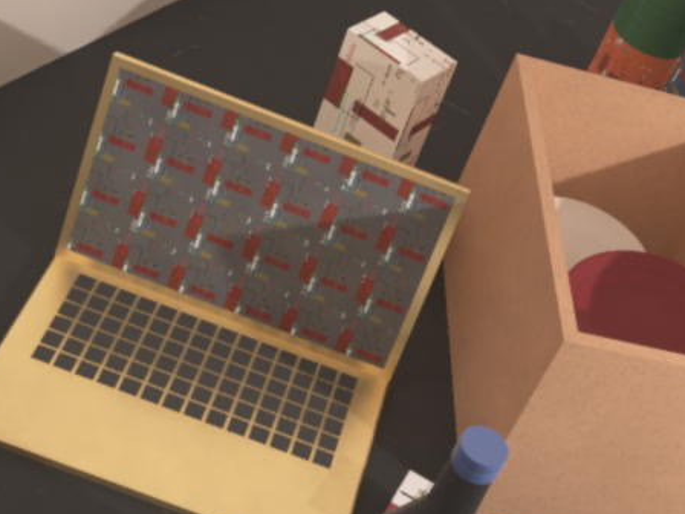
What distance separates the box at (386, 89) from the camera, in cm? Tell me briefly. 132 cm from the camera.
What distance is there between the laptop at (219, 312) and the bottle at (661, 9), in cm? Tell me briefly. Approximately 61 cm.
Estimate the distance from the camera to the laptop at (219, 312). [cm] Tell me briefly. Roughly 120 cm.
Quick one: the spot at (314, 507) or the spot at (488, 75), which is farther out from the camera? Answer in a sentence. The spot at (488, 75) is the more distant one.
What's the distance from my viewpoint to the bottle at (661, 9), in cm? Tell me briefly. Around 145 cm.
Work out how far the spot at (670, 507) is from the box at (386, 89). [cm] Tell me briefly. Around 48 cm, point to point.
